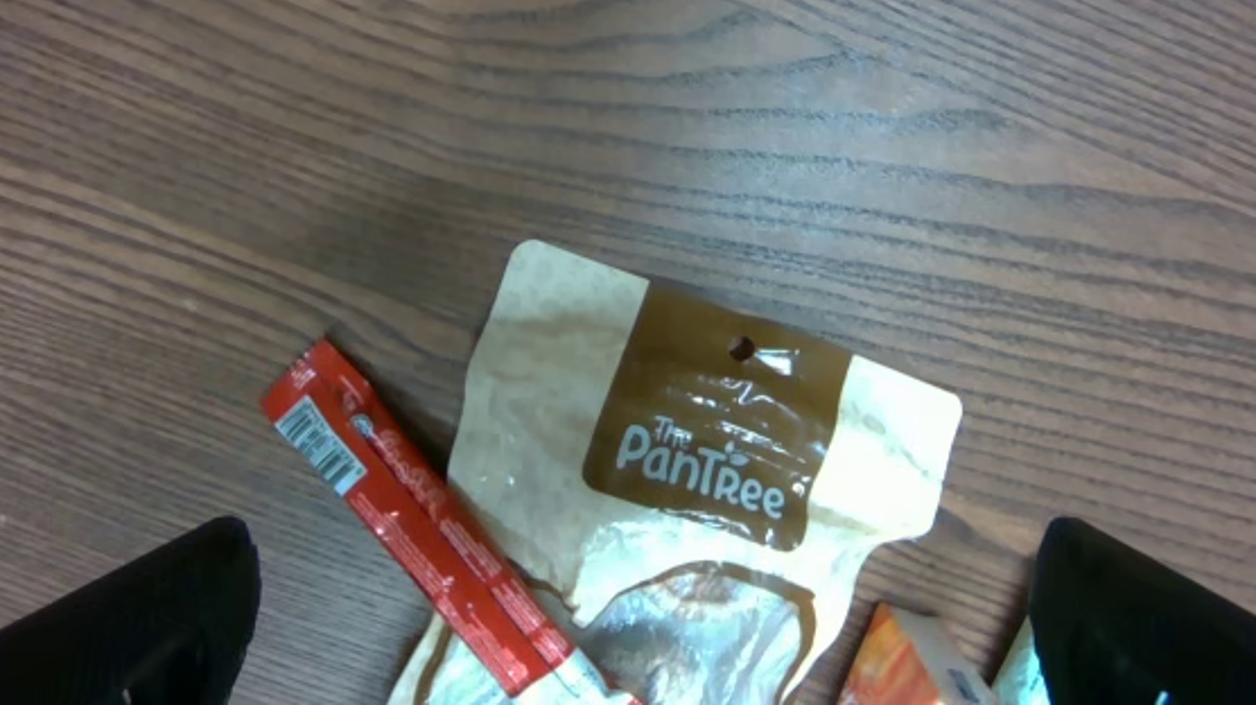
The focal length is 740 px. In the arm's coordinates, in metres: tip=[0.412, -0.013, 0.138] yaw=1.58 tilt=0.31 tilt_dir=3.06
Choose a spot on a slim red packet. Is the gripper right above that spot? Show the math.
Slim red packet: at (326, 412)
Where the gripper would land: (617, 348)
Gap right in the picture ≈ -0.092 m
Gap up in the picture ≈ -0.022 m
Picture right, in the arm's axes = (cos(yaw), sin(yaw)) = (cos(1.58), sin(1.58)) = (-0.009, 1.000)
Picture up, in the arm's axes = (-sin(yaw), cos(yaw)) = (-1.000, -0.009)
Move = gap right · picture right + gap up · picture up = -0.092 · (-0.009, 1.000) + (-0.022) · (-1.000, -0.009) = (0.023, -0.092) m
Target = tip + move = (0.412, -0.013) + (0.023, -0.092) = (0.435, -0.105) m
Length of the move = √(0.023² + (-0.092)²) = 0.095 m
Lined up (within 0.02 m)? 0.095 ≥ 0.02, so no
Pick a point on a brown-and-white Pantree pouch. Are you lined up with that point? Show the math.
Brown-and-white Pantree pouch: at (692, 459)
Where the gripper would land: (617, 348)
Gap right in the picture ≈ 0.022 m
Gap up in the picture ≈ -0.031 m
Picture right, in the arm's axes = (cos(yaw), sin(yaw)) = (cos(1.58), sin(1.58)) = (-0.009, 1.000)
Picture up, in the arm's axes = (-sin(yaw), cos(yaw)) = (-1.000, -0.009)
Move = gap right · picture right + gap up · picture up = 0.022 · (-0.009, 1.000) + (-0.031) · (-1.000, -0.009) = (0.031, 0.022) m
Target = tip + move = (0.412, -0.013) + (0.031, 0.022) = (0.443, 0.009) m
Length of the move = √(0.031² + 0.022²) = 0.038 m
Lined up (within 0.02 m)? 0.038 ≥ 0.02, so no
